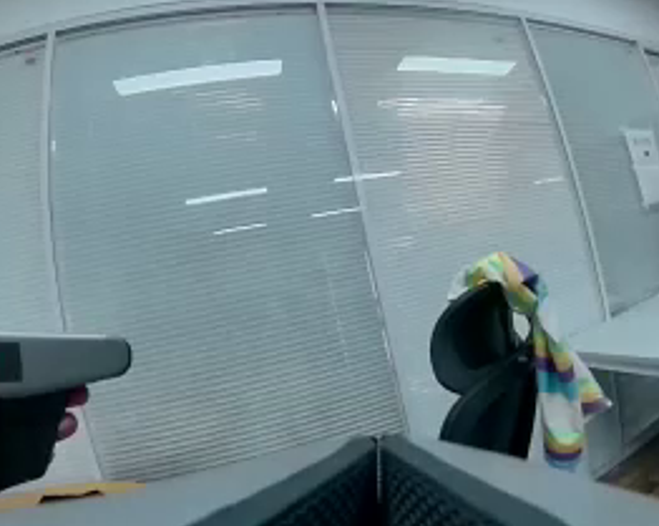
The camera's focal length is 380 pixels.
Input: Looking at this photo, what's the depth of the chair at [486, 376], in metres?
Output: 0.56 m.
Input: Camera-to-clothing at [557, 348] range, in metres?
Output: 0.52 m.
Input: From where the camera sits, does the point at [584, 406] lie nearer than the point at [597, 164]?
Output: Yes.
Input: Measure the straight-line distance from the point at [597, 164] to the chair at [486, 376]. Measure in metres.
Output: 1.65 m.
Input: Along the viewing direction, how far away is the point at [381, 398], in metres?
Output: 1.30 m.
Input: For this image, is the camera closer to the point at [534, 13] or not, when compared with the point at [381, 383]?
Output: No.
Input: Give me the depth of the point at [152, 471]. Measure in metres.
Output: 1.15 m.
